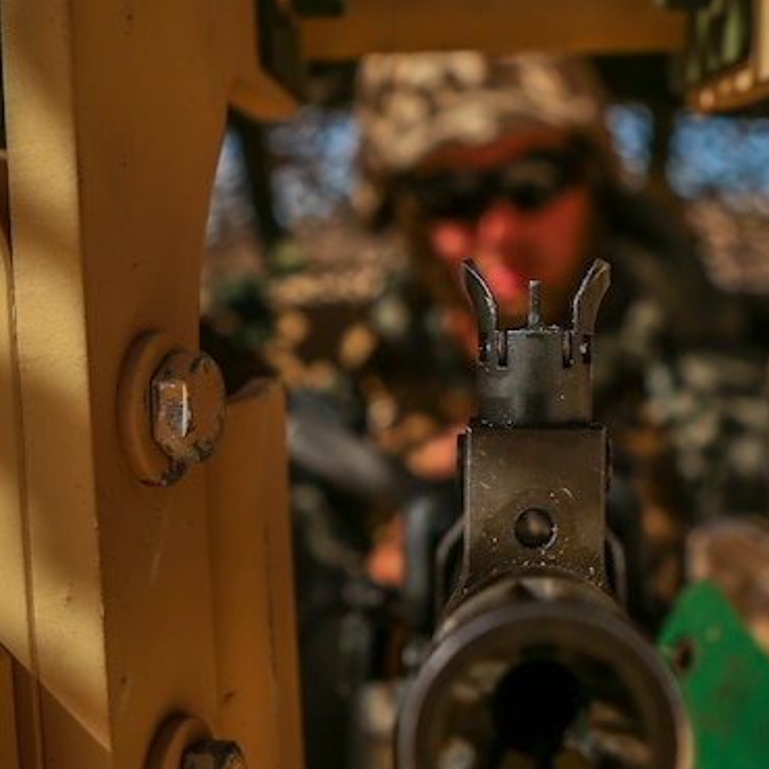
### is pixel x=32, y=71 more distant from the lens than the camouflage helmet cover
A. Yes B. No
B. No

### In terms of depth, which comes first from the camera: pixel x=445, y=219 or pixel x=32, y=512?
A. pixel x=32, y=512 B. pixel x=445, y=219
A. pixel x=32, y=512

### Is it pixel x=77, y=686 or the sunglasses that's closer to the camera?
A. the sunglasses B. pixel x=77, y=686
B. pixel x=77, y=686

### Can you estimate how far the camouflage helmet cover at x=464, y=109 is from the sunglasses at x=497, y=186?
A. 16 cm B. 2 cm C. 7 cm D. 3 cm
C. 7 cm

